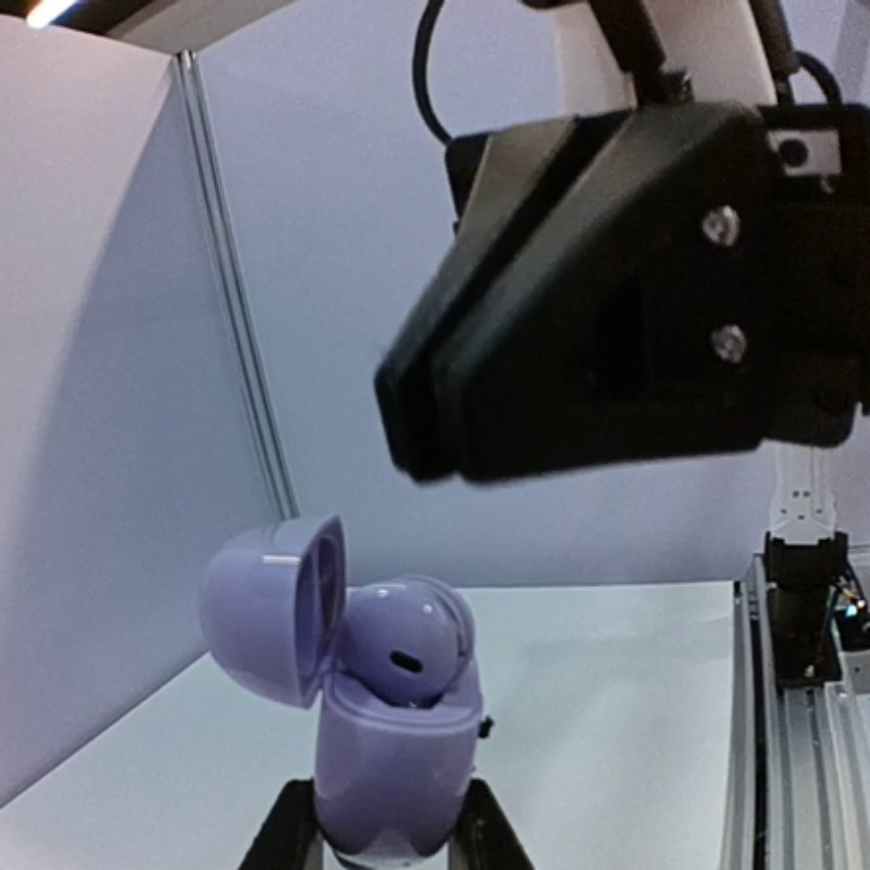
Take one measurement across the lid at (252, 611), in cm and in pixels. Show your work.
Real size ≈ 1.9 cm
Edge pixels: (199, 611), (341, 611)
Apparent size = 341 - 199 = 142 px
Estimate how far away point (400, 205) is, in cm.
90.5
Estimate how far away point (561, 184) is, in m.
0.108
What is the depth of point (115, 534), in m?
0.822
